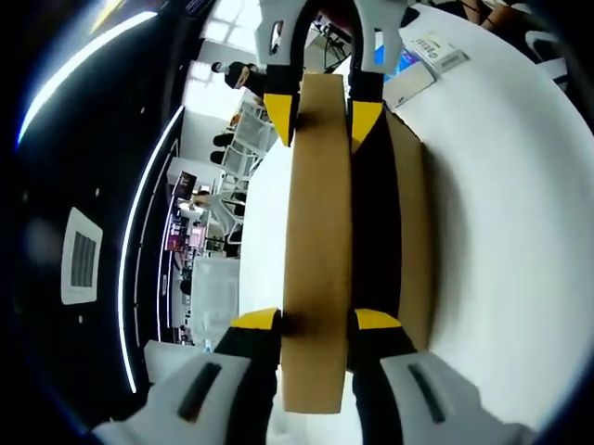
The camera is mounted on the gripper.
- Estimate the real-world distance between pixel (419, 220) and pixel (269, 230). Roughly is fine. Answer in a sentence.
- In the real scene, pixel (419, 220) and pixel (269, 230) are separated by 543 mm, point to point.
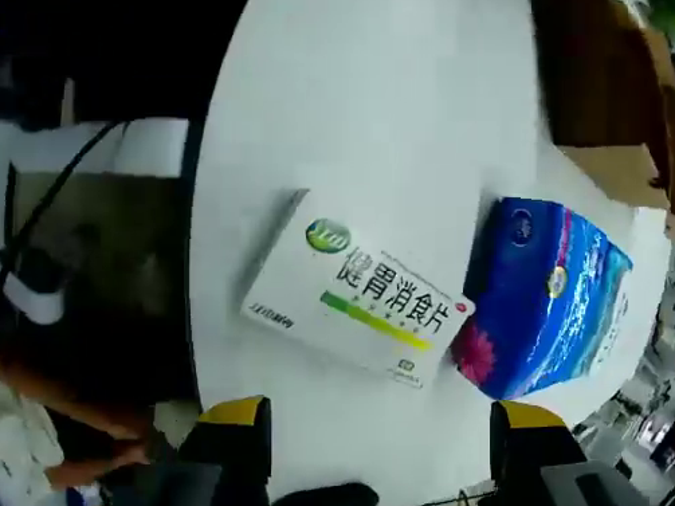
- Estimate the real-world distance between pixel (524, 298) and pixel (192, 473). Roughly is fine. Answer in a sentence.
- In the real scene, pixel (524, 298) and pixel (192, 473) are separated by 181 mm, point to point.
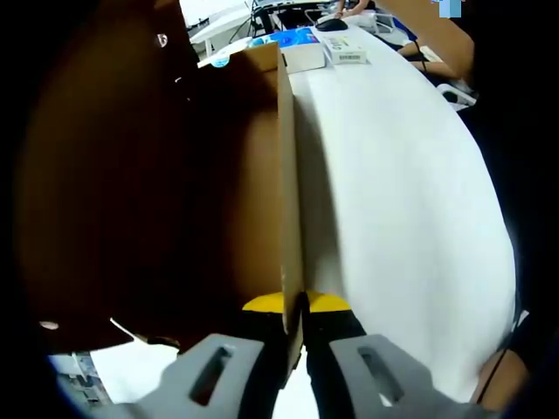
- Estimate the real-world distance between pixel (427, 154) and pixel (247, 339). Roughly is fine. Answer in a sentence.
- In the real scene, pixel (427, 154) and pixel (247, 339) are separated by 236 mm, point to point.
